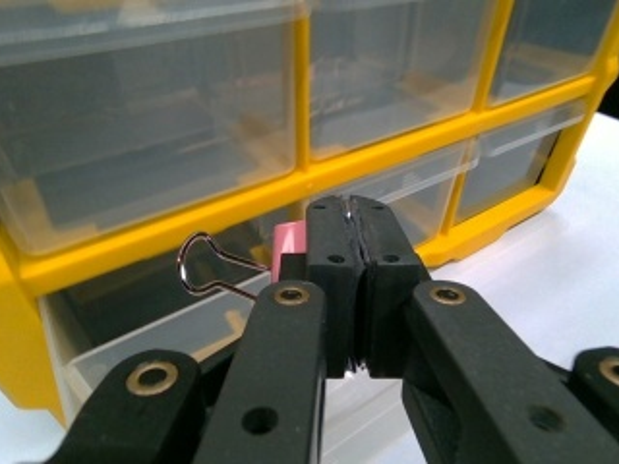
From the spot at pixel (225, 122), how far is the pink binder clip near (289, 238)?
71mm.
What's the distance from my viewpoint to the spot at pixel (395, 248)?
91mm.
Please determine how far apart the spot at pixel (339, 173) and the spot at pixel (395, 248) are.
119mm.
